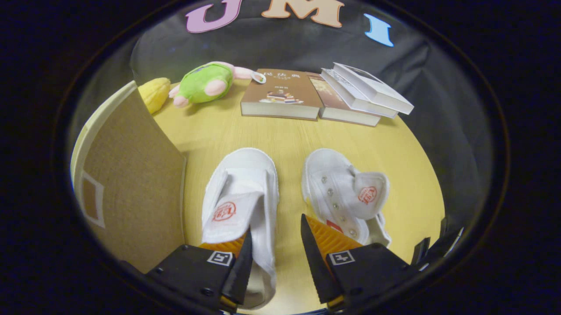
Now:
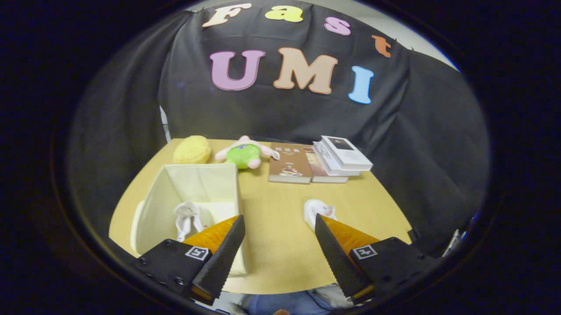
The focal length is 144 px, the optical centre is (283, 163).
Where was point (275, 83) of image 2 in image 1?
[264, 13]
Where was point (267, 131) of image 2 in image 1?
[257, 64]
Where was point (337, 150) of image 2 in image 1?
[361, 77]
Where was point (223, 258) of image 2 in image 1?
on the gripper
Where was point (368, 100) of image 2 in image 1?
[390, 44]
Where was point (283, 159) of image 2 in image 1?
[272, 82]
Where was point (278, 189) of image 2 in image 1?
[257, 129]
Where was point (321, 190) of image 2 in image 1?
[338, 133]
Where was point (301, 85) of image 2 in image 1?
[300, 15]
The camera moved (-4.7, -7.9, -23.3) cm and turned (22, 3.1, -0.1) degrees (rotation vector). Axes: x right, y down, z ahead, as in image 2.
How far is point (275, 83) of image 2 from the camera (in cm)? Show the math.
Match in image 1: (264, 13)
Lens distortion: too large to triangulate
Estimated depth ≈ 68.1 cm
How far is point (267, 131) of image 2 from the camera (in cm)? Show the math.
Match in image 1: (257, 64)
Lens distortion: too large to triangulate
Estimated depth ≈ 87.3 cm
